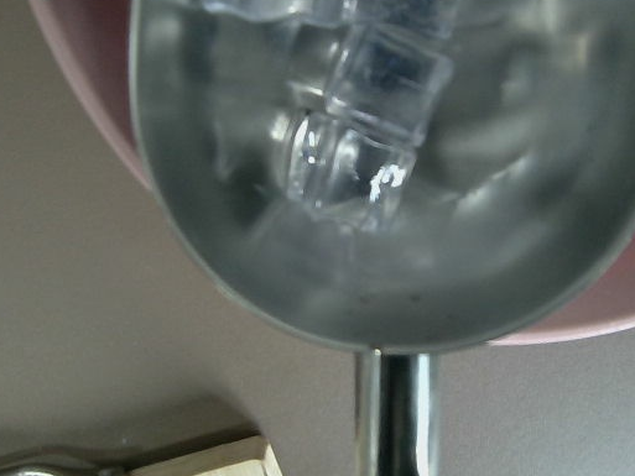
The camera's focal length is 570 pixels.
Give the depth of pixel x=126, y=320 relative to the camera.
It's roughly 0.232 m from the lens.

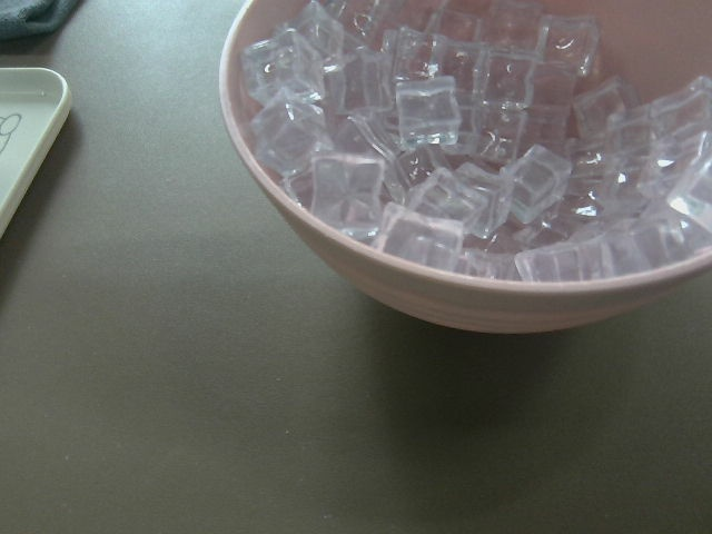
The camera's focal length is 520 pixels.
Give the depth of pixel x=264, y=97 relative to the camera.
It's roughly 0.186 m from the lens.

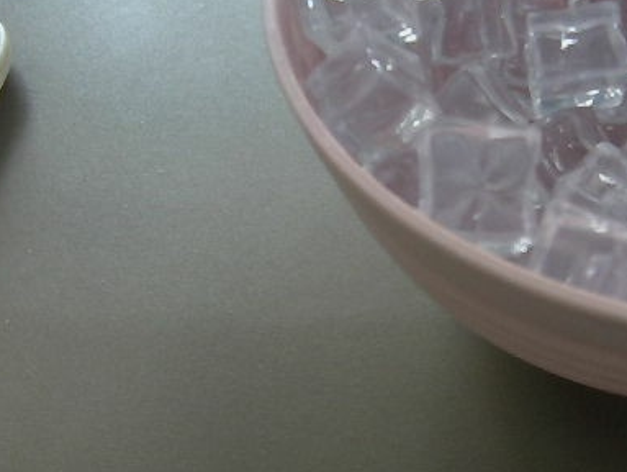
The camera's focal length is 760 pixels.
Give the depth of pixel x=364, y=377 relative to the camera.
It's roughly 0.221 m from the lens.

